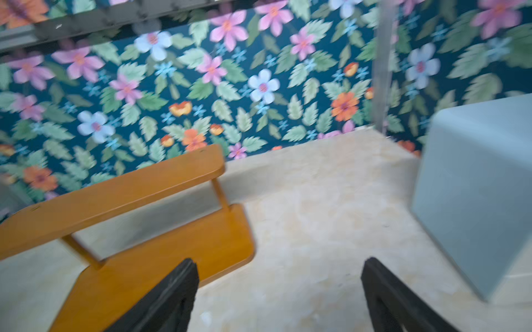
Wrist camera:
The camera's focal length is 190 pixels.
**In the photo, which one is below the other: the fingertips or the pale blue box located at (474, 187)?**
The fingertips

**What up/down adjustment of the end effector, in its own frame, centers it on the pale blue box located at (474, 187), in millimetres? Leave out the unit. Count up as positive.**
-25

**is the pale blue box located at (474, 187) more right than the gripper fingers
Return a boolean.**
True

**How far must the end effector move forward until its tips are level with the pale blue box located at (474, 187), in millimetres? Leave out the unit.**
107

